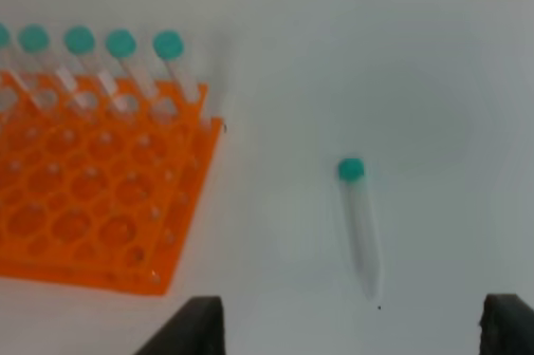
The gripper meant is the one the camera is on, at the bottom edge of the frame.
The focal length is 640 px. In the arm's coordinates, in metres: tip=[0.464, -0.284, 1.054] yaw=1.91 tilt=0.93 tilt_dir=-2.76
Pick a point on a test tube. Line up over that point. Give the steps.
Test tube: at (358, 223)
Going straight down, the gripper lands: below the picture
Error right in the picture ≈ 0.002 m
Error up in the picture ≈ 0.190 m
Picture right, in the arm's axes = (cos(yaw), sin(yaw)) = (cos(1.91), sin(1.91)) = (-0.333, 0.943)
Picture up, in the arm's axes = (-sin(yaw), cos(yaw)) = (-0.943, -0.333)
Move = error right × picture right + error up × picture up = 0.002 × (-0.333, 0.943) + 0.190 × (-0.943, -0.333) = (-0.180, -0.061) m
Target = tip + move = (0.464, -0.284) + (-0.180, -0.061) = (0.284, -0.345) m
Distance to move = √((-0.180)² + (-0.061)²) = 0.190 m
Lined up to begin with (within 0.02 m)? 0.190 ≥ 0.02, so no
